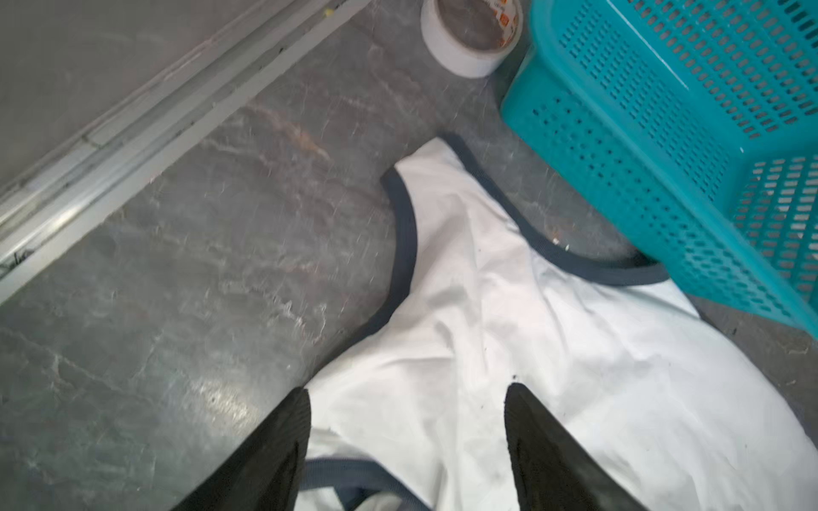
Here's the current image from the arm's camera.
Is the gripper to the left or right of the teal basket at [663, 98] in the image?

left

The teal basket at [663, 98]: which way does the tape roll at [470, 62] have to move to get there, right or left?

right

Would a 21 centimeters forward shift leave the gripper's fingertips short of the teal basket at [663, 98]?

yes

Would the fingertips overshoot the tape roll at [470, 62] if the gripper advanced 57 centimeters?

yes

